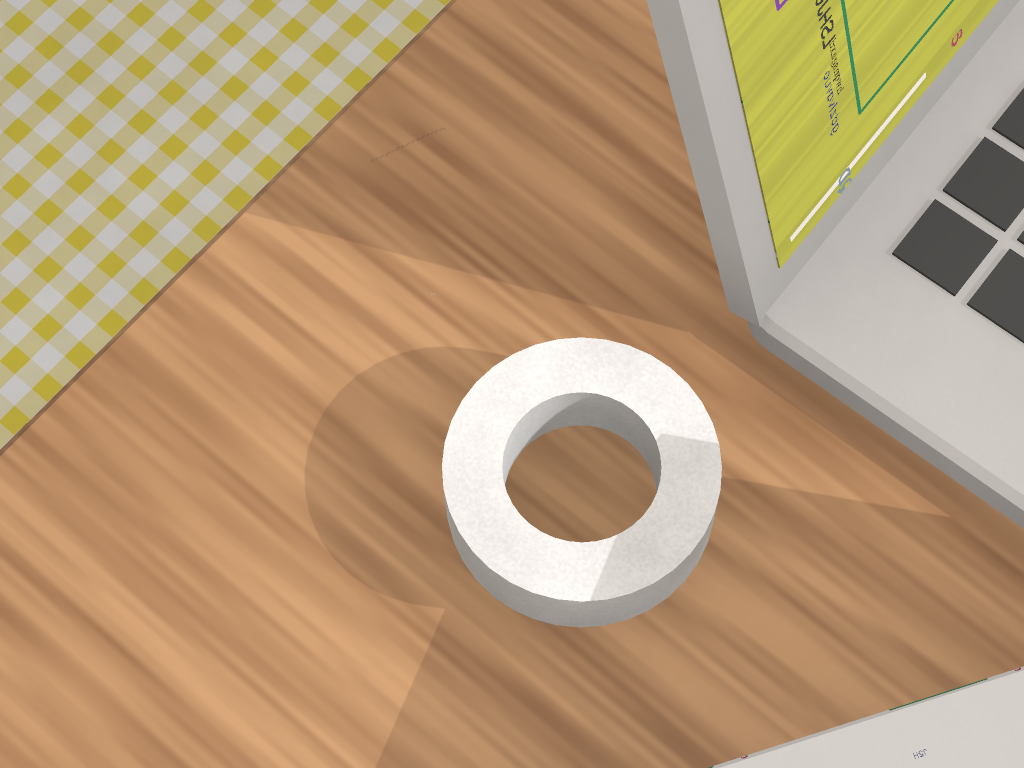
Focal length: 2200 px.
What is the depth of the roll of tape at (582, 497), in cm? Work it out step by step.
Actual span ≈ 5.9 cm
Endpoints: (582, 337), (582, 626)
Apparent span = 626 − 337 = 289 px
Distance from the camera = focal length × actual span / apparent span = 2200 × 5.9 / 289 = 44.9 cm
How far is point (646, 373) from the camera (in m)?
0.45
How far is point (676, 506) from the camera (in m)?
0.44
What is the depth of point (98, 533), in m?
0.46
